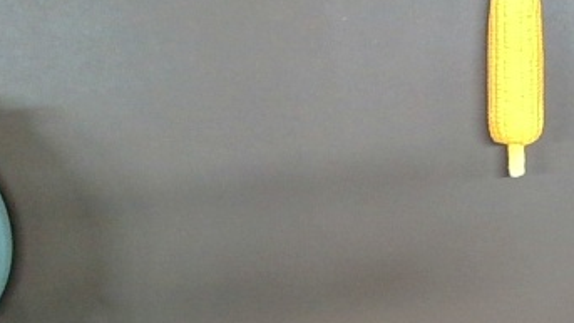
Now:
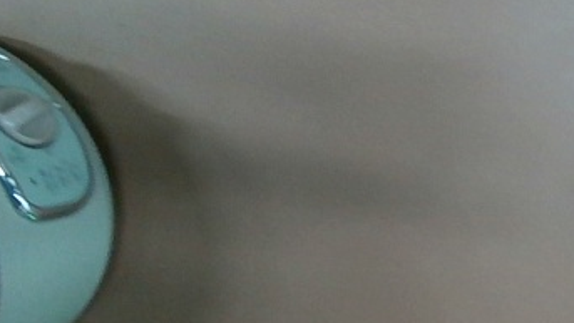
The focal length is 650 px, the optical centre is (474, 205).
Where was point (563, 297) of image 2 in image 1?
[392, 166]
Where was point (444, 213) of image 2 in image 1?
[277, 129]
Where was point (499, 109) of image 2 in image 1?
[288, 34]
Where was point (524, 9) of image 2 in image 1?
out of view
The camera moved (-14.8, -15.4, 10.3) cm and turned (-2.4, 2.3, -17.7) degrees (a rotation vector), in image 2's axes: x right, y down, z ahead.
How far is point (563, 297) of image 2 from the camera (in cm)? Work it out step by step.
Match in image 1: (392, 166)
Lens distortion: small
Without the rotation = (392, 166) rotated by (2.4, -2.3, 17.7) degrees = (385, 111)
Disparity in y = 111 - 297 = -186 px
Pixels from centre = 111 - 205 = -94 px
Depth = (focal length × move down - pixels from centre × move ahead) / disparity = (650 × (-15.4) - (-94) × 10.3) / (-186) = (-10010 - (-968.2)) / (-186) = -9041.8 / (-186) = 48.6 cm
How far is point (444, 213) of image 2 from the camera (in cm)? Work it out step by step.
Match in image 1: (277, 129)
Lens distortion: small
Without the rotation = (277, 129) rotated by (2.4, -2.3, 17.7) degrees = (284, 39)
Disparity in y = 39 - 213 = -174 px
Pixels from centre = 39 - 205 = -166 px
Depth = (focal length × move down - pixels from centre × move ahead) / disparity = (650 × (-15.4) - (-166) × 10.3) / (-174) = (-10010 - (-1709.8)) / (-174) = -8300.2 / (-174) = 47.7 cm
